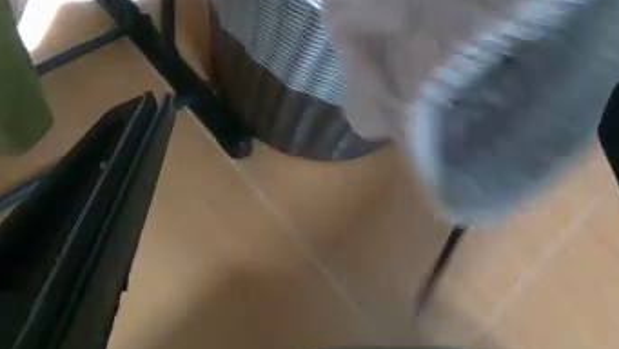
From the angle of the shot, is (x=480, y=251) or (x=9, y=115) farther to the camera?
(x=480, y=251)

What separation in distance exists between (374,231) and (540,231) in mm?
256

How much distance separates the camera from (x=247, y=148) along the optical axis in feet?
2.929

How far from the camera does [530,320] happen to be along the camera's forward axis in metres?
0.831

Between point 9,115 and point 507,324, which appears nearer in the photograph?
point 9,115

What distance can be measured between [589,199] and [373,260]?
37.7 centimetres

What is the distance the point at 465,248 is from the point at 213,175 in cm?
38.3

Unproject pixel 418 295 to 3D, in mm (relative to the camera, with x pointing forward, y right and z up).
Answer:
(848, 155, -170)

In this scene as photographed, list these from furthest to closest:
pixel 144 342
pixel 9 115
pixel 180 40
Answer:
1. pixel 180 40
2. pixel 144 342
3. pixel 9 115

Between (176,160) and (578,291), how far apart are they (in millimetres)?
617

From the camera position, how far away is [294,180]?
35.08 inches

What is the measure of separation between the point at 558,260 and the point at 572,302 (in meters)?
0.063

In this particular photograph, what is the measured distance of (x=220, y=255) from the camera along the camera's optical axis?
82.4cm

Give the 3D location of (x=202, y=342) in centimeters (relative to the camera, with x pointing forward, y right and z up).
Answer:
(77.1, -13.4, -21.0)

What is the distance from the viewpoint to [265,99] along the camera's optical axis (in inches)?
31.78

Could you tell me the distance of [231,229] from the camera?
0.843m

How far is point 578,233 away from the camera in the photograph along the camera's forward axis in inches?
35.66

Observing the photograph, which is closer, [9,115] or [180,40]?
[9,115]

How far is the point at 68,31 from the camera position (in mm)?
924

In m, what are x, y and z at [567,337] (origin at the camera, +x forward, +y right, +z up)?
(0.833, 0.363, -0.228)

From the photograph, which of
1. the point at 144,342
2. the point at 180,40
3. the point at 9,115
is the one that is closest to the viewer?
the point at 9,115

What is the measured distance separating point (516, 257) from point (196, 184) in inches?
18.82

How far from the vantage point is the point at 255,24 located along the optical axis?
68.9 cm
